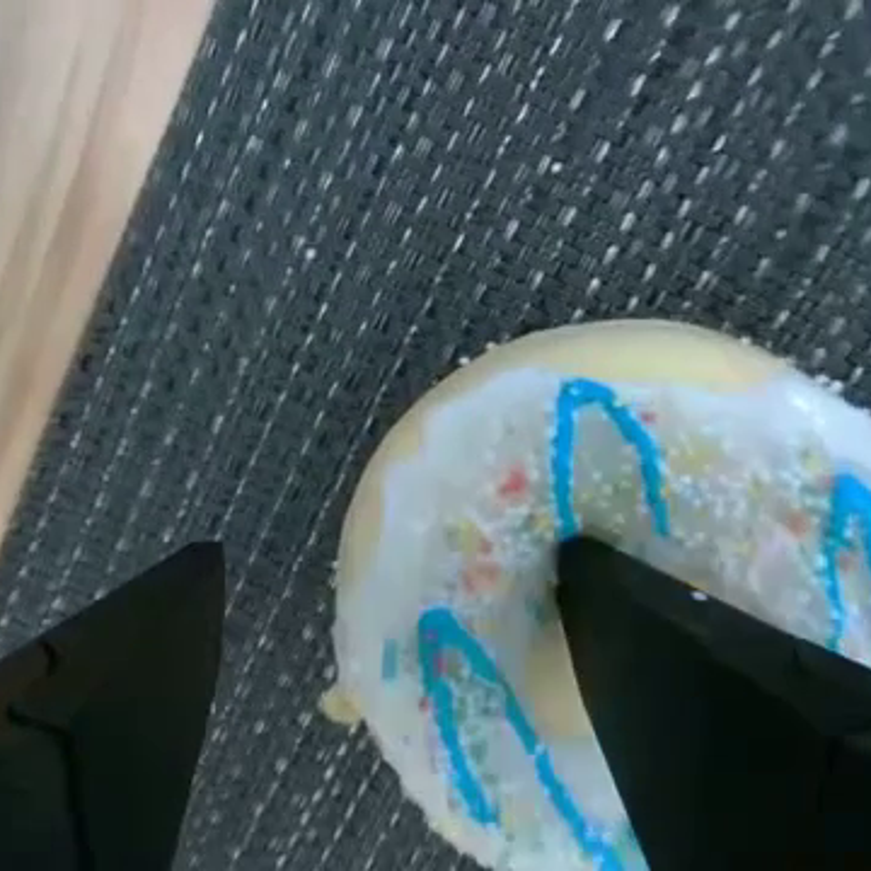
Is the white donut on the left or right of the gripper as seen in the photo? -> right
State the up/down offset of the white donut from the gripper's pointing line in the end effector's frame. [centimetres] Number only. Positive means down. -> -2.2
